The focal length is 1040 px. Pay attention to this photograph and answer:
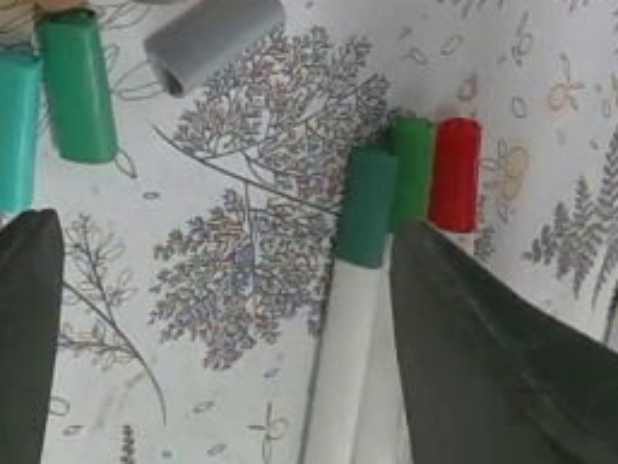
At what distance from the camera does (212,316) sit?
26.0 centimetres

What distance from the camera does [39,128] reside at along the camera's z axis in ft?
0.686

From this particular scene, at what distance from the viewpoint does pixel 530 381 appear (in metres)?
0.091

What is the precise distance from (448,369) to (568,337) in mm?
15

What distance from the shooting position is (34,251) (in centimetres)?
12.9

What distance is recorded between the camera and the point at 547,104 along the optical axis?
0.312 m

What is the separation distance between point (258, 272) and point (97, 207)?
5.3 centimetres

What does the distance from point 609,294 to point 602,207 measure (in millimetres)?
39

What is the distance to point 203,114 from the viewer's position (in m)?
0.234

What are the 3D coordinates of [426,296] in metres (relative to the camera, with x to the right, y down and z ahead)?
(0.014, 0.007, 0.125)

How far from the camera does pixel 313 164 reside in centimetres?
26.1

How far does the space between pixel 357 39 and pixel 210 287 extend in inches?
2.79

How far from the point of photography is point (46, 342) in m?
0.139

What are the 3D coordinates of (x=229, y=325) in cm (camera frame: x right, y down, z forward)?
(-2.0, 2.3, 26.5)

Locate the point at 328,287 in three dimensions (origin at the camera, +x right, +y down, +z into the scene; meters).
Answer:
(0.005, 0.014, 0.283)

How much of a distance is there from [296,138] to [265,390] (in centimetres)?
7.1

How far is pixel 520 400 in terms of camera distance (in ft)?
0.287
